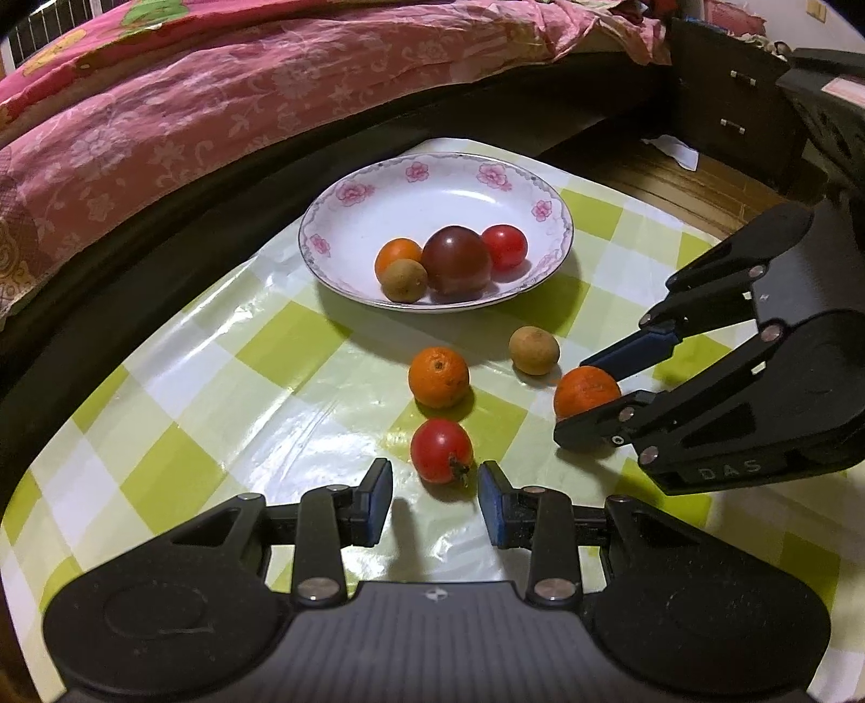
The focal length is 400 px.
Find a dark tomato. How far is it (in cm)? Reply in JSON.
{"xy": [455, 260], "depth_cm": 21.3}
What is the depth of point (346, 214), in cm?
27.9
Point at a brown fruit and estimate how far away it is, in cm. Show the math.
Pixel: (533, 350)
Endpoints: (508, 352), (560, 352)
Size in pixels = 560 - 508 = 52 px
Physical size ≈ 2.7 cm
Depth = focal length · physical size / size in pixels = 400 · 2.7 / 52 = 20.8 cm
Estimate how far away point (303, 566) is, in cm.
6.3
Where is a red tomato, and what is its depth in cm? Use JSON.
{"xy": [504, 246], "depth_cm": 23.3}
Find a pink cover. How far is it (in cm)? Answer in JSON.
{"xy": [215, 108], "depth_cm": 20.8}
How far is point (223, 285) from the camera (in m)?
0.251
